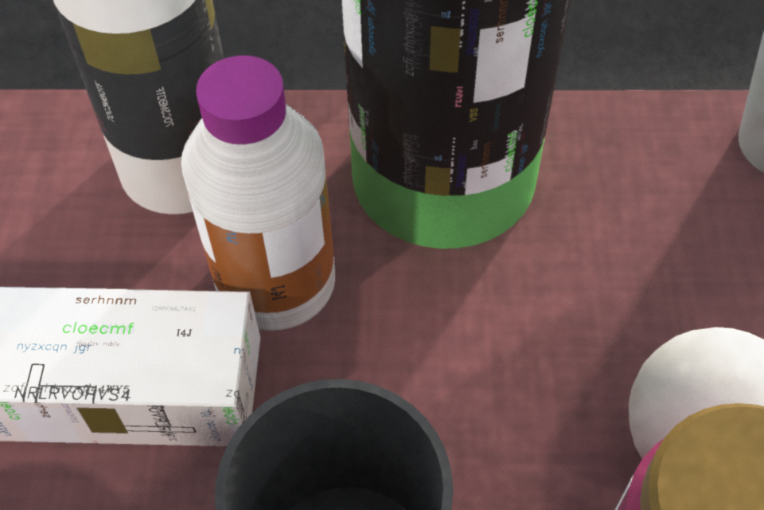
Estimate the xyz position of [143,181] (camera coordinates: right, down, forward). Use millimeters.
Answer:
(-107, -33, 457)

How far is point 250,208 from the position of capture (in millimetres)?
367

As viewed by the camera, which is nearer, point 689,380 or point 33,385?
point 689,380

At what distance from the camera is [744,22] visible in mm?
1531

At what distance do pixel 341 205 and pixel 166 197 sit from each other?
80 mm

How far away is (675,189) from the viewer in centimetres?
47.9

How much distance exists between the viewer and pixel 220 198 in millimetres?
367

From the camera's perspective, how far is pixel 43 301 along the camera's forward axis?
1.324 feet

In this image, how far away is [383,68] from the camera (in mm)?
379

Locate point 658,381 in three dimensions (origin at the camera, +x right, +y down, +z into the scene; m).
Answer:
(0.100, 0.046, 0.366)

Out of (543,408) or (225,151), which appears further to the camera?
(543,408)

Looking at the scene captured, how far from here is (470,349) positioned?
433 millimetres

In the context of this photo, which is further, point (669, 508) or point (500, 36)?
point (500, 36)

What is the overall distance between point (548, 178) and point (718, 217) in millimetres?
80

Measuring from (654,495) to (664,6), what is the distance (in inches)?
55.41

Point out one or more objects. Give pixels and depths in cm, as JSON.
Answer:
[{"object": "bottle", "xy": [260, 193], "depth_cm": 36.5}]

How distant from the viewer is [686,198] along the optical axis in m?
0.476

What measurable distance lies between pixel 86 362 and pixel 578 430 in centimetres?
19.7
